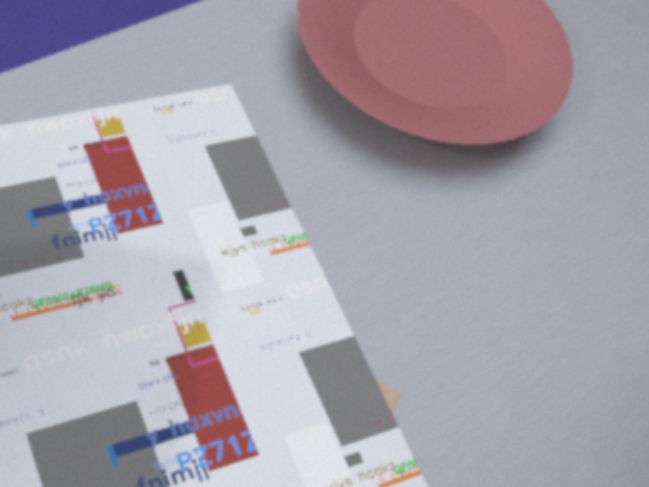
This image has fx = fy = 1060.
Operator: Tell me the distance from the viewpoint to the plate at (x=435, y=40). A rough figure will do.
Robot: 26 inches
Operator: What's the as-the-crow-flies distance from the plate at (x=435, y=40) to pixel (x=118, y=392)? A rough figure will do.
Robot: 12 inches
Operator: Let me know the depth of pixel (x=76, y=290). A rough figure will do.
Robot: 20 inches
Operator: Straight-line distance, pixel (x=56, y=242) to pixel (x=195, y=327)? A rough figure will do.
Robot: 3 inches
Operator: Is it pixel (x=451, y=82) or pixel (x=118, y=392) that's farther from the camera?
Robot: Pixel (x=451, y=82)
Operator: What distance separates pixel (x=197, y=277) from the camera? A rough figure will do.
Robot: 21 inches
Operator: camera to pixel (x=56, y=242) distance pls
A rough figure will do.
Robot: 21 inches
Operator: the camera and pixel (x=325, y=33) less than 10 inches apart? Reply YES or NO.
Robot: NO
